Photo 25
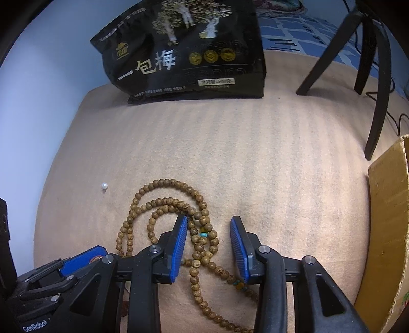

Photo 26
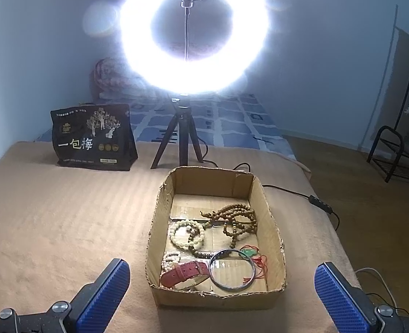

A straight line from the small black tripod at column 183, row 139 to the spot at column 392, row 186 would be 171 centimetres long.
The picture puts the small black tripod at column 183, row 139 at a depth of 48 centimetres.
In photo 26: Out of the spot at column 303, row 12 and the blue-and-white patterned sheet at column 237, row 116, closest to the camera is the blue-and-white patterned sheet at column 237, row 116.
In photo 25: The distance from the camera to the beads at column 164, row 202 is 14 centimetres.
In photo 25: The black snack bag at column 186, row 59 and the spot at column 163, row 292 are 25 centimetres apart.
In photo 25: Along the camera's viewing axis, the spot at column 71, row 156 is 25 centimetres out.
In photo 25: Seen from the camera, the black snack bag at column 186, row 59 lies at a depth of 15 centimetres.
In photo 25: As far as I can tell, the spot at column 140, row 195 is 16 centimetres from the camera.
